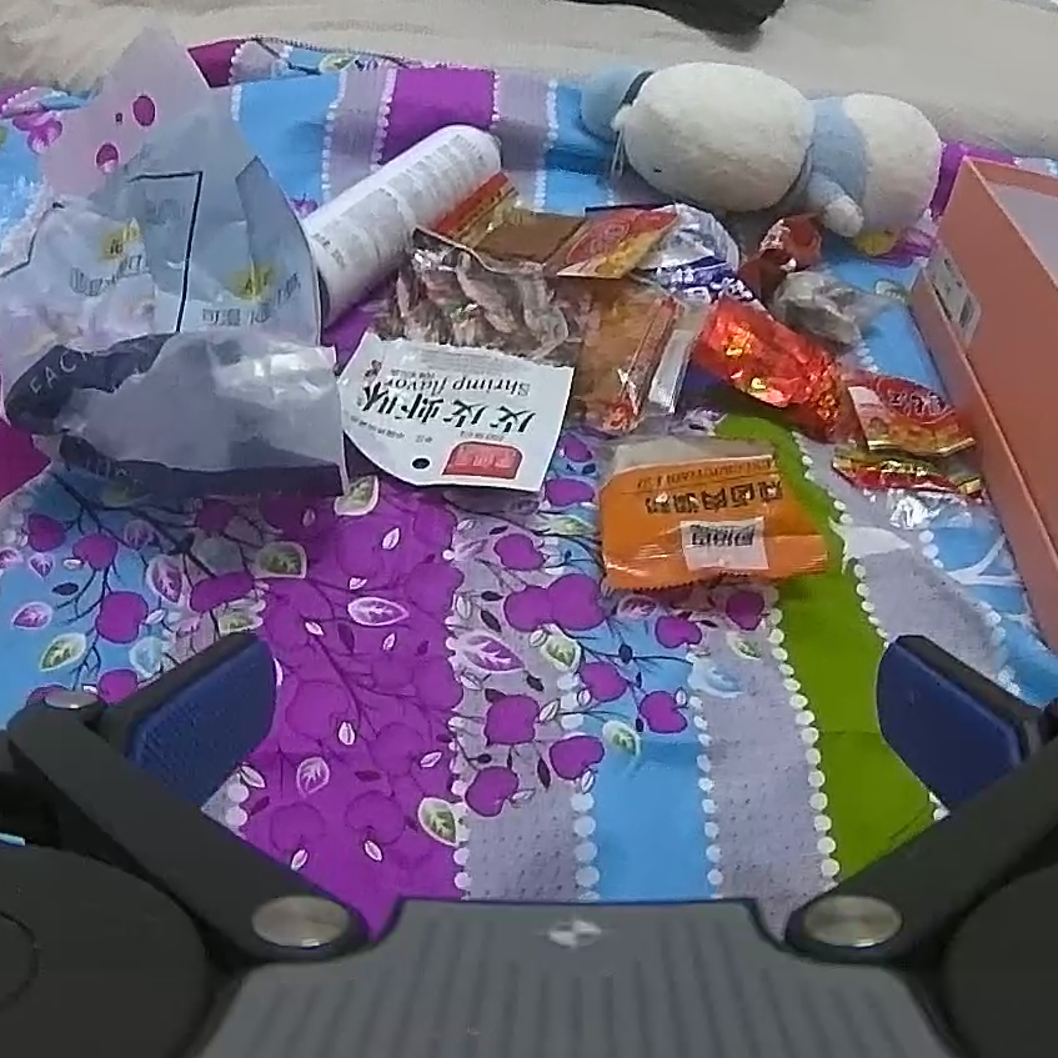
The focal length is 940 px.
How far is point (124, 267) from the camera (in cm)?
44.7
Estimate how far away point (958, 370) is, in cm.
52.3
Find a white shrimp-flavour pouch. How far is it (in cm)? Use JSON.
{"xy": [457, 417], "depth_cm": 45.5}
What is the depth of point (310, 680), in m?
0.338
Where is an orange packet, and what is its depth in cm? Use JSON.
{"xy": [713, 517], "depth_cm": 39.7}
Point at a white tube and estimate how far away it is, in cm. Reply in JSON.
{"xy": [401, 211], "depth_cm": 54.3}
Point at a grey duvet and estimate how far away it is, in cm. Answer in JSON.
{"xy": [457, 5], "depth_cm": 78.9}
